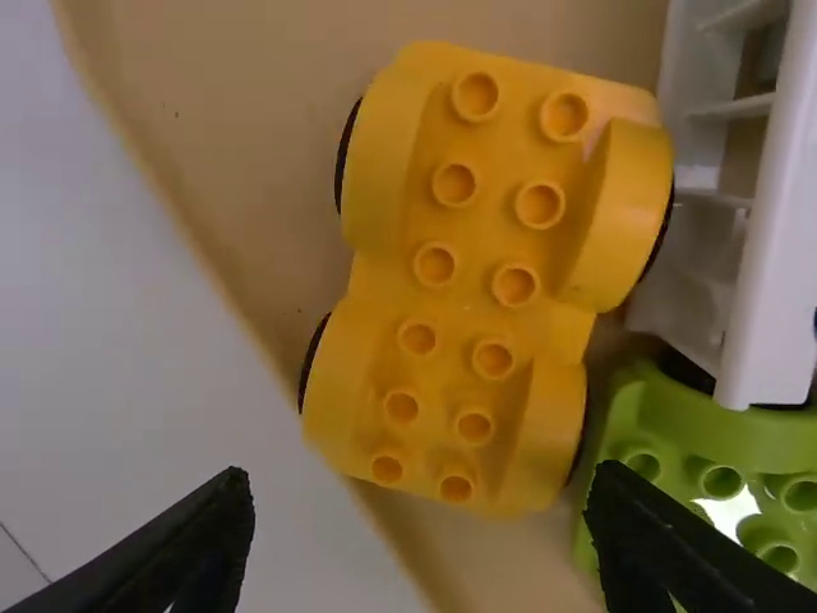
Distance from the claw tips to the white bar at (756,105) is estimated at 87 mm.
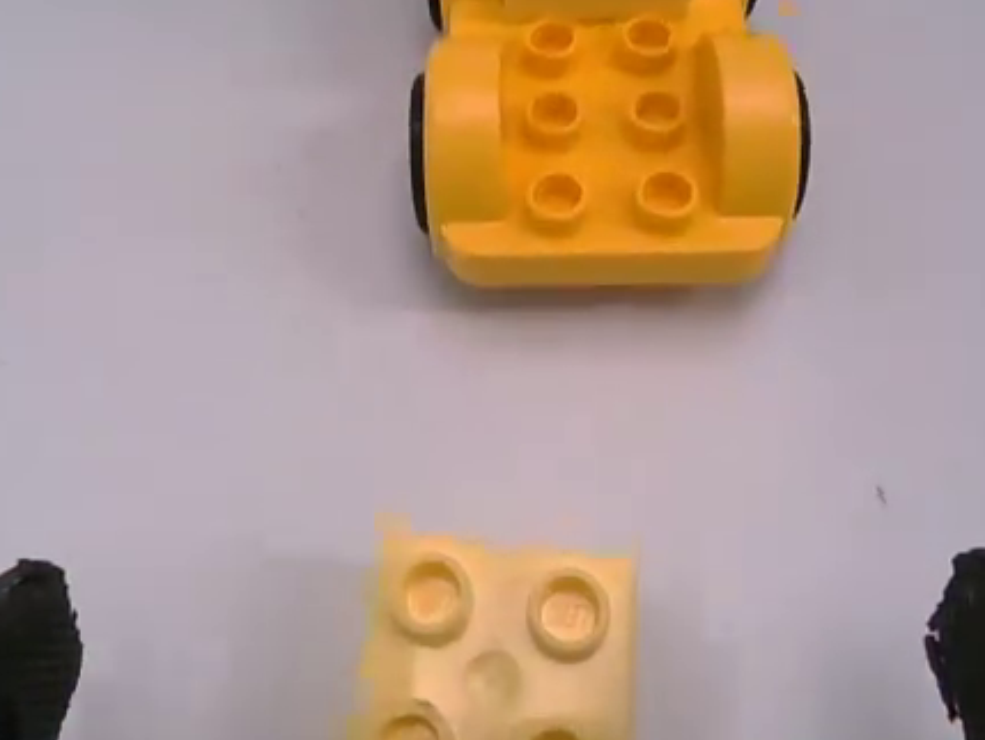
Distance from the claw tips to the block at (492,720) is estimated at 15 mm.
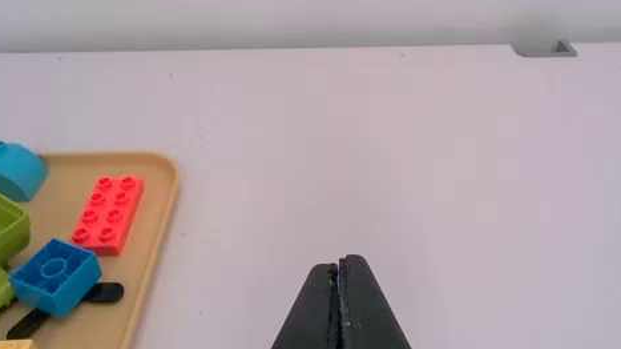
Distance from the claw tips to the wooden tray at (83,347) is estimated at 247 mm.
